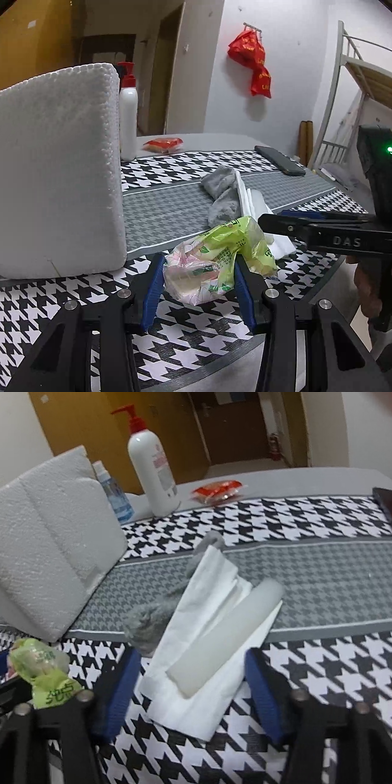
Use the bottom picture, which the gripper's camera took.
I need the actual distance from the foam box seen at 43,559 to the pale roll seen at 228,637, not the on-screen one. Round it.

18cm

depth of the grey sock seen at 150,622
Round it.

16cm

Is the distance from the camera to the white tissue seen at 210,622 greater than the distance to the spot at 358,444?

no

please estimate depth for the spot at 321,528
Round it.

23cm

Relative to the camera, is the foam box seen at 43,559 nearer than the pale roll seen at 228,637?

no

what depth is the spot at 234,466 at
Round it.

318cm

